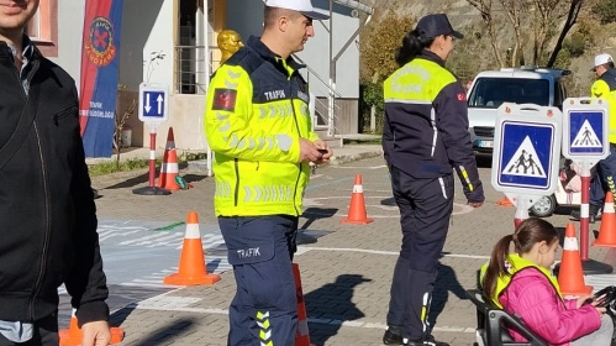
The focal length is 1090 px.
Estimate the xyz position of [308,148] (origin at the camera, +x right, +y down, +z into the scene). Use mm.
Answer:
(4, -117, 5335)

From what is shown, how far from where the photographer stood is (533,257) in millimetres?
5449

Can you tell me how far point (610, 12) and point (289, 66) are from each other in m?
47.0

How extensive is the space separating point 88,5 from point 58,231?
12.9 metres

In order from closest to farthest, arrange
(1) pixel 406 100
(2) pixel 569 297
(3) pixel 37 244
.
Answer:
(3) pixel 37 244
(1) pixel 406 100
(2) pixel 569 297

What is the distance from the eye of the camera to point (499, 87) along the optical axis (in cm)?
2179

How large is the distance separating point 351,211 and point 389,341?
678cm

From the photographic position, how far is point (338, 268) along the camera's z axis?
10515 millimetres

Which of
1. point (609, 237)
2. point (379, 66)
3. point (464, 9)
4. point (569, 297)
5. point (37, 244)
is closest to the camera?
point (37, 244)

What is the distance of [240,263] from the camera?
537 cm

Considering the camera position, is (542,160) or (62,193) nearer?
(62,193)

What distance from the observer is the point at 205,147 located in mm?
23481

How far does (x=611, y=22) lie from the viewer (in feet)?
164

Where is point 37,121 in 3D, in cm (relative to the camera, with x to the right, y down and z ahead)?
(-72, -14, 310)

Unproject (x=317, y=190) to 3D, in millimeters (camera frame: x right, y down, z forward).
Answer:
(173, 294, 18101)

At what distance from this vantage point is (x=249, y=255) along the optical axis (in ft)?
17.5

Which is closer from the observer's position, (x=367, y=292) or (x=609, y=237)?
(x=367, y=292)

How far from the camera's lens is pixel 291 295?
5.33 m

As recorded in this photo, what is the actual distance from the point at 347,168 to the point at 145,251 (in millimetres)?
11467

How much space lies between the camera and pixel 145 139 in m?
23.8

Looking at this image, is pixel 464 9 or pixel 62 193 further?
pixel 464 9

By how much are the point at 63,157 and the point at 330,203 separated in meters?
13.0

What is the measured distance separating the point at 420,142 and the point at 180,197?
9837 mm
